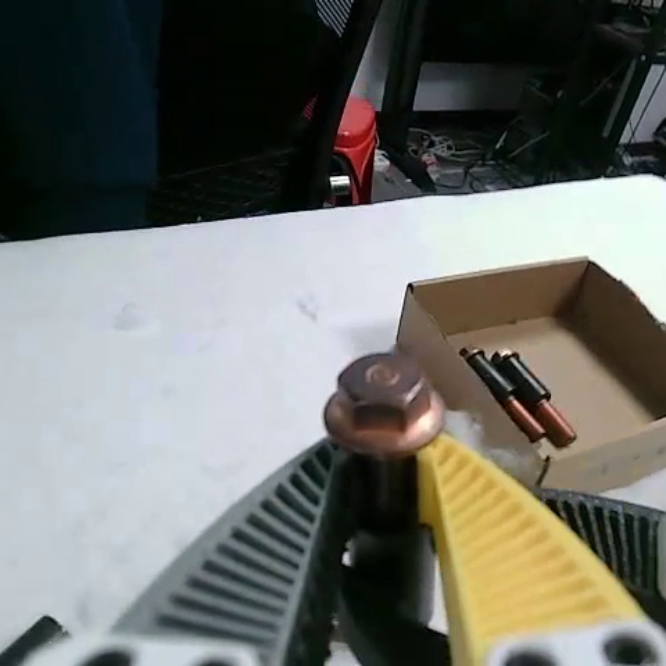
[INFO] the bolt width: 2.0 centimetres
